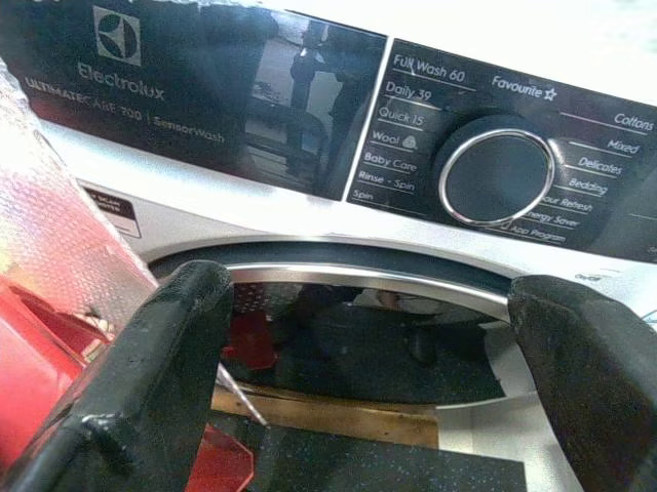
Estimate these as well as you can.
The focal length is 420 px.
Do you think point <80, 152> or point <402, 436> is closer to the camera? It's point <80, 152>.
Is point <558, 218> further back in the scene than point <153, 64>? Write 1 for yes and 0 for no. 1
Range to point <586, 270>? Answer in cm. Maybe 24.2 centimeters.
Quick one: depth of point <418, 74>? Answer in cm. 17.3 centimeters.
